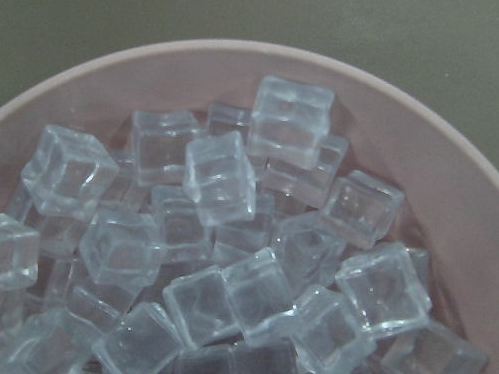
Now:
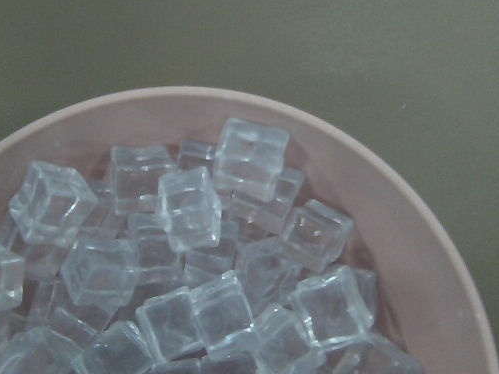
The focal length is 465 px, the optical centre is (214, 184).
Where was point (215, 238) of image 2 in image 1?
[251, 210]
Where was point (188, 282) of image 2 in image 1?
[218, 261]
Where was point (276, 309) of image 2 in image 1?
[317, 291]
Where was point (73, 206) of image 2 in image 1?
[92, 175]
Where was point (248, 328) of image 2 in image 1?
[290, 310]
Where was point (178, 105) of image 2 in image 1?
[208, 60]
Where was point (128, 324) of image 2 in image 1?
[154, 306]
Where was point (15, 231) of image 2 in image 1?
[29, 204]
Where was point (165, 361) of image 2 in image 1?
[196, 347]
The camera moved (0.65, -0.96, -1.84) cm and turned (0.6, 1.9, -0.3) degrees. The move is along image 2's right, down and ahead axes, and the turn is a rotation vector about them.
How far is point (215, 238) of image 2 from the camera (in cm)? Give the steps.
Match in image 1: (251, 210)
Lens distortion: small
With the camera's turn undone = (251, 210) rotated by (-0.6, -1.9, 0.3) degrees = (235, 215)
Disparity in y = 215 - 238 = -23 px
Pixels from centre = 215 - 184 = 31 px
Depth = (focal length · move down - pixels from centre · move ahead) / disparity = (465 · (-0.96) - 31 · (-1.84)) / (-23) = (-446.4 - (-57.04)) / (-23) = -389.36 / (-23) = 16.9 cm
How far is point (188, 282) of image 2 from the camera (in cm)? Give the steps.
Match in image 1: (218, 261)
Lens distortion: small
With the camera's turn undone = (218, 261) rotated by (-0.6, -1.9, 0.3) degrees = (202, 266)
Disparity in y = 266 - 282 = -16 px
Pixels from centre = 266 - 184 = 82 px
Depth = (focal length · move down - pixels from centre · move ahead) / disparity = (465 · (-0.96) - 82 · (-1.84)) / (-16) = (-446.4 - (-150.88)) / (-16) = -295.52 / (-16) = 18.5 cm
